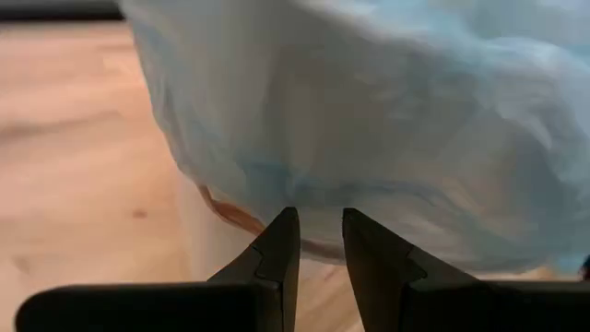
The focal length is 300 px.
> Which is the closer of the two, pixel x=16, y=271 or pixel x=2, y=138?
pixel x=16, y=271
> please estimate depth for pixel x=318, y=301
Round it.
about 31cm
> Pixel x=105, y=126 — depth? Round it.
about 35cm
> Out of pixel x=106, y=193 and pixel x=120, y=54, which is closer in?
pixel x=106, y=193
> Depth to pixel x=37, y=282, please. Round it.
about 24cm
> Can you estimate how far pixel x=318, y=301 is from pixel x=120, y=54? Round it.
about 42cm
